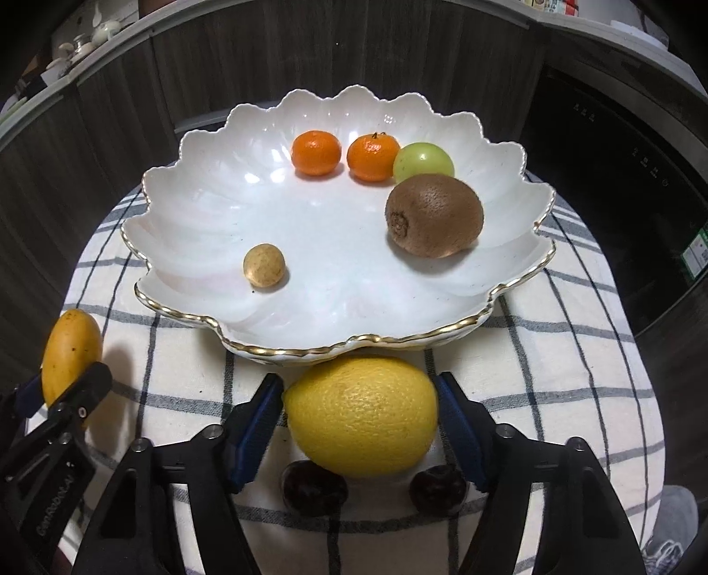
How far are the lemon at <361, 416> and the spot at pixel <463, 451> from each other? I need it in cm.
approximately 3.6 cm

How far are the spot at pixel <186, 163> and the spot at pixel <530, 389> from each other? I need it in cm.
approximately 29.8 cm

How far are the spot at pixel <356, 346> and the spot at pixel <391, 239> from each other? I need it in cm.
approximately 11.4 cm

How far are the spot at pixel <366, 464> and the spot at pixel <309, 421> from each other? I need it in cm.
approximately 2.5 cm

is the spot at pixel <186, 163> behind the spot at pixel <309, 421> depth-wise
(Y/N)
Y

